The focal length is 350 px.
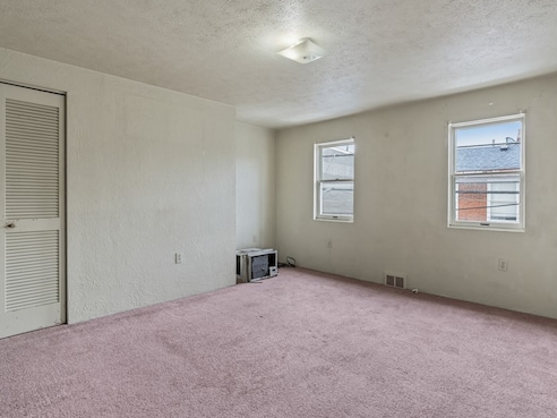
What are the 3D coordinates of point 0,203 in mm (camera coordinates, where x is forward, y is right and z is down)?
(2919, -2284, -49)

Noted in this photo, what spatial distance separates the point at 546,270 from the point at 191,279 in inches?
150

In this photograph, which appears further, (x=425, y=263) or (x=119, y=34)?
(x=425, y=263)

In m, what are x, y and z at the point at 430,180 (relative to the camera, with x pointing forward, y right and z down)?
(4.22, 1.89, -0.35)

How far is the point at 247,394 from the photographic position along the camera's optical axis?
2.08 meters

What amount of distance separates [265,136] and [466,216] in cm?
342

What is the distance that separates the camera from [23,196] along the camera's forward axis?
3042 mm

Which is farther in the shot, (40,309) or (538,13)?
(40,309)

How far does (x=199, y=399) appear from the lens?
2044 mm

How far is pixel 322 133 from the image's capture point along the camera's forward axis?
547cm

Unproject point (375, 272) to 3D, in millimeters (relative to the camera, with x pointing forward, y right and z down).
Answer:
(4810, 1359, 883)

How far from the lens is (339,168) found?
5.36m

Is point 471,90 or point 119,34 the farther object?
point 471,90

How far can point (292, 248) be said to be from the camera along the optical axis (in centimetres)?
594

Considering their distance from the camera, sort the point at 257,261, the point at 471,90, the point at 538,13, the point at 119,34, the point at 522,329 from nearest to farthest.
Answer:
the point at 538,13 < the point at 119,34 < the point at 522,329 < the point at 471,90 < the point at 257,261

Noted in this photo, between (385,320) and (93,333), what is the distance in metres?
2.63

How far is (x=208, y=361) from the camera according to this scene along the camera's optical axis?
2.50 meters

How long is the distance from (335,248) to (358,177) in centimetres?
116

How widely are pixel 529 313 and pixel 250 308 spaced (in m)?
2.85

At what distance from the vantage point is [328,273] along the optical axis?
538 centimetres

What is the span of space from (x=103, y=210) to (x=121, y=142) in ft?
2.36

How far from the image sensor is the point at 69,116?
10.7 feet

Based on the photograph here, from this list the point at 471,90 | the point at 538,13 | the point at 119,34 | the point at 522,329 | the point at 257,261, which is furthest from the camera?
the point at 257,261
